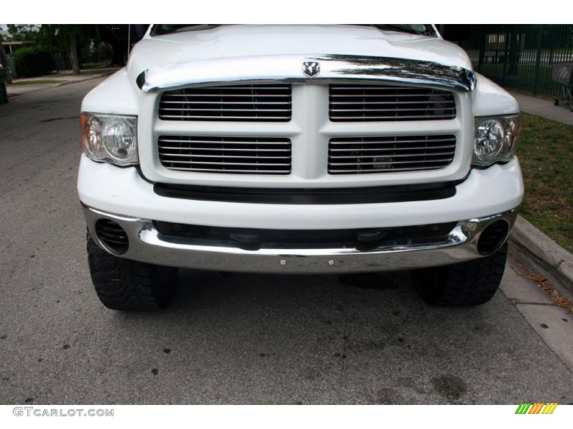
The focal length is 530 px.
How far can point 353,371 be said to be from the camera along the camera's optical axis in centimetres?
254

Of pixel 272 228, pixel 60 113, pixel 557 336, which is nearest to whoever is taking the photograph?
pixel 272 228

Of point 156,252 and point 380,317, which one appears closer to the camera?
point 156,252

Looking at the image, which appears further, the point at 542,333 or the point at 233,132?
the point at 542,333

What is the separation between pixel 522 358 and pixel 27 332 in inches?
103

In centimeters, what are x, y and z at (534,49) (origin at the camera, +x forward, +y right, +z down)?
(1209, 569, -379)

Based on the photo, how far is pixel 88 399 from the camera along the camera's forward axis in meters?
2.37

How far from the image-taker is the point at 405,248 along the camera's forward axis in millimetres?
2340

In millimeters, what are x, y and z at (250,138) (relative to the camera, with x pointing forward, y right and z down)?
(2314, -156, -333)

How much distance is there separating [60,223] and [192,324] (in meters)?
2.30

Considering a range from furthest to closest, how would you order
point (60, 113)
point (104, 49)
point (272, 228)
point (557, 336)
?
point (104, 49) → point (60, 113) → point (557, 336) → point (272, 228)

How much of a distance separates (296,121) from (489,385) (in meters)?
1.50

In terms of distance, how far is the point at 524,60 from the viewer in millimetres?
12656

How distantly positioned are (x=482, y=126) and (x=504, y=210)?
40 centimetres

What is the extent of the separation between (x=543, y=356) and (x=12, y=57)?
3263 centimetres

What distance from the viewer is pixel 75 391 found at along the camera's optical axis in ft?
7.91

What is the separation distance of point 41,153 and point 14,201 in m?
2.61

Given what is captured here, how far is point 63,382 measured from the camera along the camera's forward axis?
2.47m

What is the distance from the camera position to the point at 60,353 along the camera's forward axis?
2703 millimetres

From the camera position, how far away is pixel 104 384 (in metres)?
2.46

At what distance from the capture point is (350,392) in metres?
2.39

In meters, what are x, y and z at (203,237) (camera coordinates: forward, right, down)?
(2.36, -0.37, 0.10)

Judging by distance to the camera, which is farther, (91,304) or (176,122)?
(91,304)
